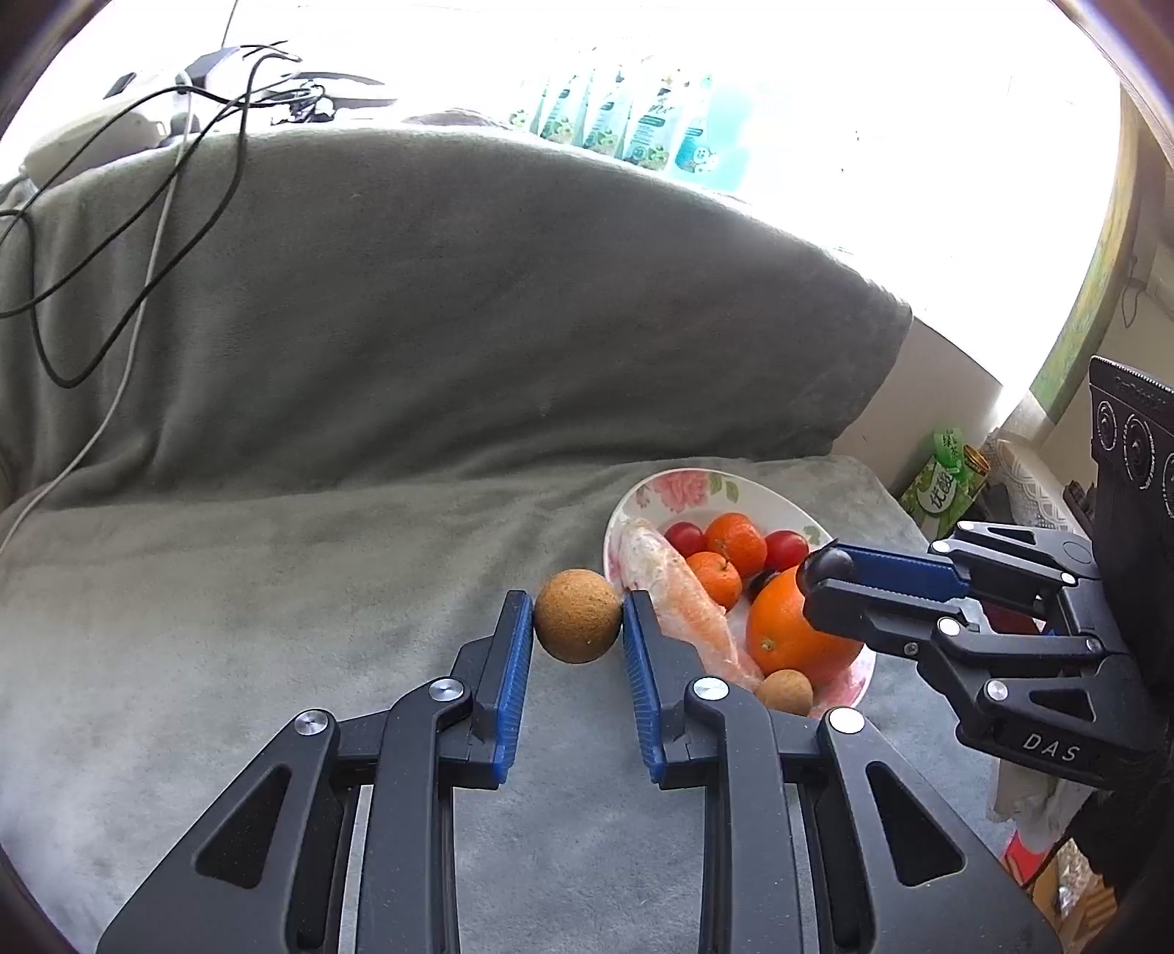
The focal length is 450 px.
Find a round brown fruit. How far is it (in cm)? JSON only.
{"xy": [577, 615], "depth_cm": 11.5}
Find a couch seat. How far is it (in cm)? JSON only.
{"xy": [257, 587], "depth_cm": 17.4}
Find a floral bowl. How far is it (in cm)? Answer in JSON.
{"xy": [704, 489], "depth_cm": 28.7}
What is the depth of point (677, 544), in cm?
24.7
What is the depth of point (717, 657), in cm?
17.9
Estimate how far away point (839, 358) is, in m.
0.362
